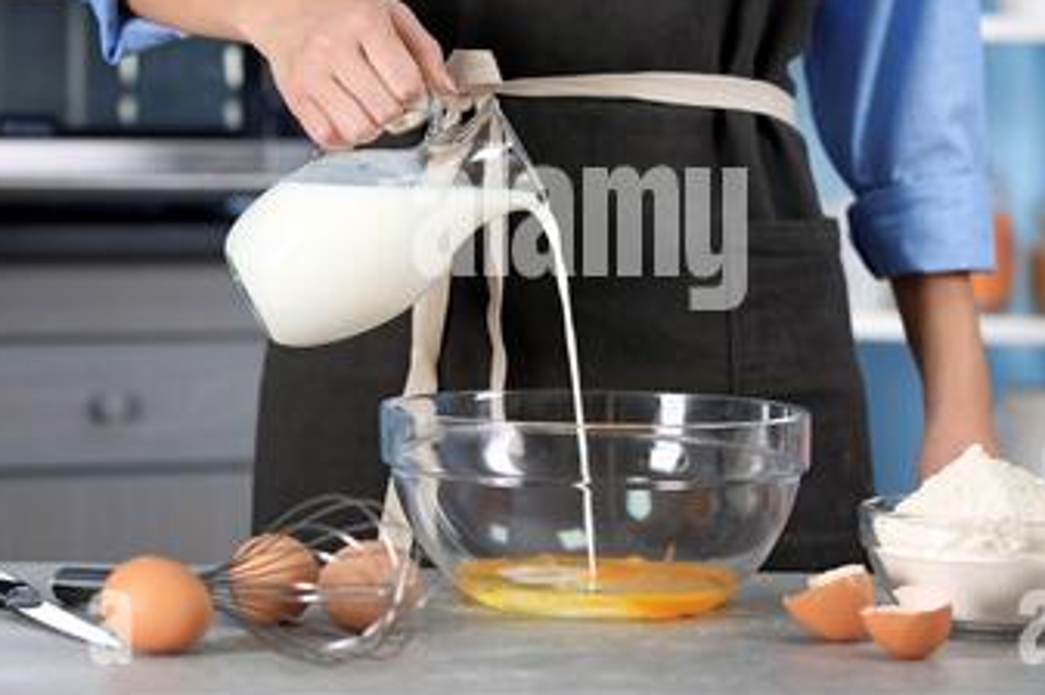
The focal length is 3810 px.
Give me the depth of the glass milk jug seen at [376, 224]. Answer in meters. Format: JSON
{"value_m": 2.14}
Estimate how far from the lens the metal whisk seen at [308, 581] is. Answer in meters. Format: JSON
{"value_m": 1.95}
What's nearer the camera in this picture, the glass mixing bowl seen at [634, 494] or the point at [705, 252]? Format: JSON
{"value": "glass mixing bowl seen at [634, 494]"}
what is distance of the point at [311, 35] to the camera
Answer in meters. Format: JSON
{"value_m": 2.15}
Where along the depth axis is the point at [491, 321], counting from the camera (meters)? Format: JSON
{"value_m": 2.38}
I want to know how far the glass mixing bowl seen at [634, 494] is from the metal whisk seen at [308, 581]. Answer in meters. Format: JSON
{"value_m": 0.17}
